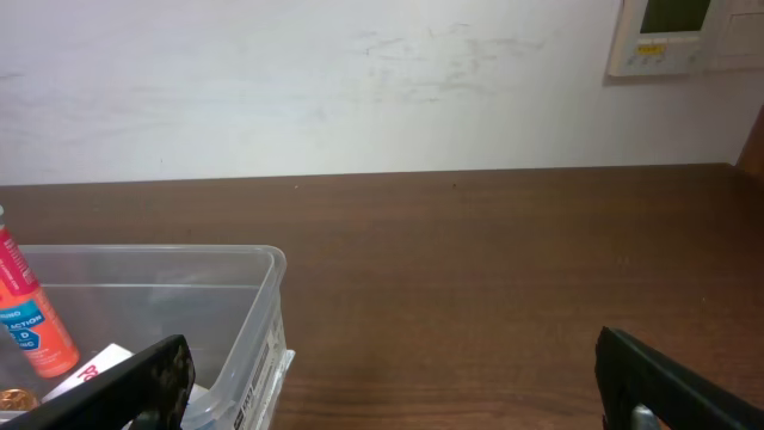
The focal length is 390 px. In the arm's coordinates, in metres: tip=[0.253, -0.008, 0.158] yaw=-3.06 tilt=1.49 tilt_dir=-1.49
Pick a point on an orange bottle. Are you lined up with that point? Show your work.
Orange bottle: pixel (30, 320)
Spot straight below the gripper: below the picture
Offset right in the picture ≈ -0.256 m
Offset up in the picture ≈ 0.138 m
Picture right, in the arm's axes = (cos(yaw), sin(yaw)) = (cos(-3.06), sin(-3.06)) = (-0.997, -0.082)
Picture up, in the arm's axes = (-sin(yaw), cos(yaw)) = (0.082, -0.997)
Move = offset right * picture right + offset up * picture up = -0.256 * (-0.997, -0.082) + 0.138 * (0.082, -0.997) = (0.267, -0.117) m
New position = tip + move = (0.253, -0.008) + (0.267, -0.117) = (0.520, -0.125) m
Length of the move = sqrt(0.267^2 + (-0.117)^2) = 0.292 m
Lined up (within 0.02 m)? 0.292 >= 0.02, so no
